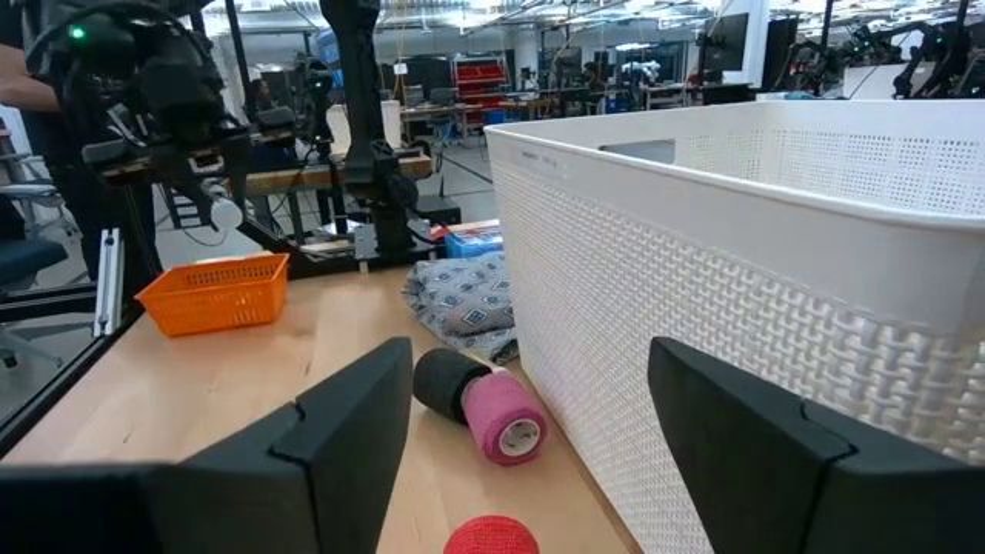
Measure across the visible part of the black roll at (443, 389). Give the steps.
Actual size ≈ 4.8 cm
Opposite edges: (434, 409), (460, 353)
Size in pixels = √((460 − 434)² + (409 − 353)²) = 62 px
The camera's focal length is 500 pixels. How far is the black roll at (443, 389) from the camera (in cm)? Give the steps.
Depth = focal length × actual size ÷ size in pixels = 500 × 4.8 ÷ 62 = 38.7 cm
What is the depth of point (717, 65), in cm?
349.4
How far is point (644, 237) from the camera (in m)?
0.199
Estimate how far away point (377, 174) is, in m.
0.727
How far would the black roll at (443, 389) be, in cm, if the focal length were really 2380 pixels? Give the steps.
Depth = focal length × actual size ÷ size in pixels = 2380 × 4.8 ÷ 62 = 184.3 cm
